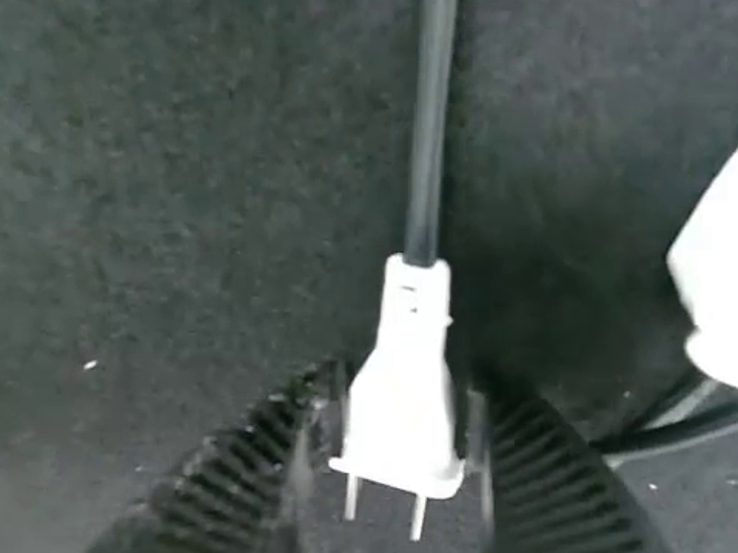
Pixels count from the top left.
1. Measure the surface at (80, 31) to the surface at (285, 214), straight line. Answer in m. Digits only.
0.035
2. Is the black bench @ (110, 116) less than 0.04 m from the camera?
No.
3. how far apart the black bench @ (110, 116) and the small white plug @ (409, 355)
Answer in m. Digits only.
0.055
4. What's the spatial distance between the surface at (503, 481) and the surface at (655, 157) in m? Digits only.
0.050
